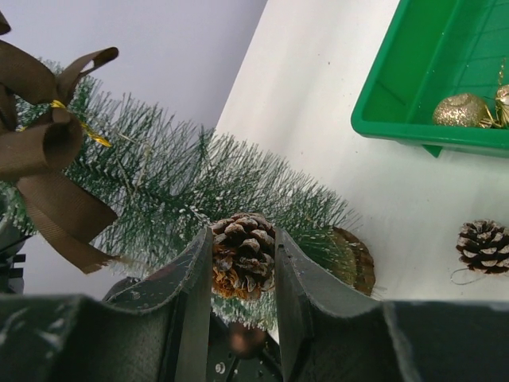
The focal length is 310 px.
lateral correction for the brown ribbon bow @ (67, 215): left
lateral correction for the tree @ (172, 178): left
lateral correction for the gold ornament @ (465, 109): right
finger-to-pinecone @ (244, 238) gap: 10 millimetres
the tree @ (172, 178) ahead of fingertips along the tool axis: 51 millimetres
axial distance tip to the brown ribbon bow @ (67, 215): 11 millimetres
